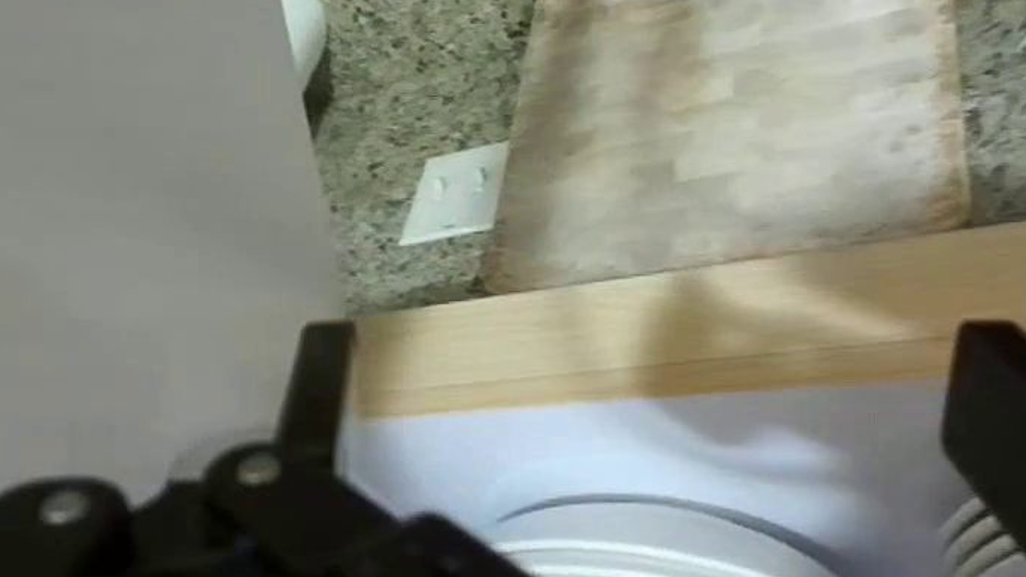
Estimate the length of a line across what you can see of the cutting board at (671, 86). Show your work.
True size ≈ 37.1 cm
Opposite edges: (517, 109), (955, 44)
Apparent size = √((955 − 517)² + (109 − 44)²) = 443 px
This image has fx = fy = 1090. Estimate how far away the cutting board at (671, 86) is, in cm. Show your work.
Depth = focal length × true size ÷ apparent size = 1090 × 37.1 ÷ 443 = 91.3 cm
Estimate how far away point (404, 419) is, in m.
0.486
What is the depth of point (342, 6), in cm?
120.2
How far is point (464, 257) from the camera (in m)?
1.003
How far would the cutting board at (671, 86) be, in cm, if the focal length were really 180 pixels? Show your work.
Depth = focal length × true size ÷ apparent size = 180 × 37.1 ÷ 443 = 15.1 cm
